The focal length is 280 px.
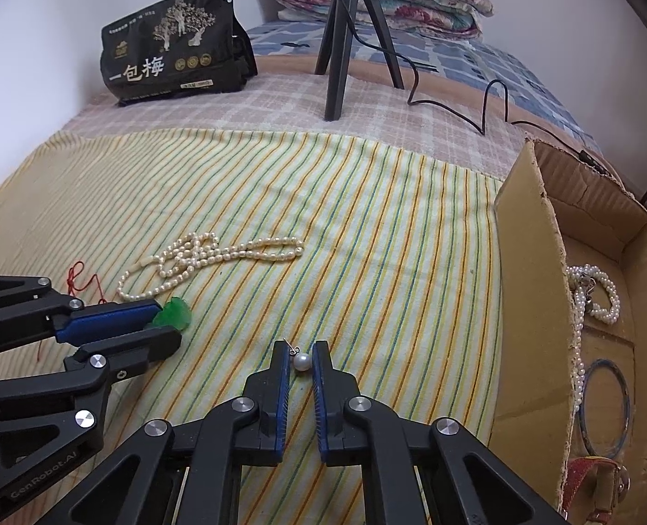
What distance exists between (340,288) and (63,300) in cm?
14.2

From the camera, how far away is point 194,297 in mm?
139

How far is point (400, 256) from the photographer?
154 mm

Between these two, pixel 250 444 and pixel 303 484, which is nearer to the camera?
pixel 250 444

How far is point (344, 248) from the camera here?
0.157 meters

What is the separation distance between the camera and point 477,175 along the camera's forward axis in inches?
7.80

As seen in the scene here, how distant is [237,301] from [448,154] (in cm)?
20.5

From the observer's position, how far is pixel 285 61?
1.185 feet

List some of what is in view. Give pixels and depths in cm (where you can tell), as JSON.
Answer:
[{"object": "tripod", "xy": [343, 39], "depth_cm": 21.3}, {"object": "pearl bracelet", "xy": [597, 293]}, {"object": "pearl stud earring", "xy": [302, 362], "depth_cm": 11.9}, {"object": "black bag", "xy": [173, 49], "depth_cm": 25.1}, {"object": "cardboard box", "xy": [532, 265], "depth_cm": 10.7}, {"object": "blue bangle", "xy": [606, 412]}]

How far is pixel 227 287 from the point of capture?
0.468 feet

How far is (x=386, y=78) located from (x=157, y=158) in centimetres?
29.6

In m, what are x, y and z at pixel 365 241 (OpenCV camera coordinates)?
(0.024, -0.012, 0.160)

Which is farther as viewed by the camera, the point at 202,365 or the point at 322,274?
the point at 322,274

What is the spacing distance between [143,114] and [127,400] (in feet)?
1.106

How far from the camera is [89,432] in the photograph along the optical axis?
0.180ft

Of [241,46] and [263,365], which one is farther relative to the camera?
[241,46]

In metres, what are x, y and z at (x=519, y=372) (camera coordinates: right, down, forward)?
(0.087, 0.046, 0.096)

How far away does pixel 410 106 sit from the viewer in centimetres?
26.8
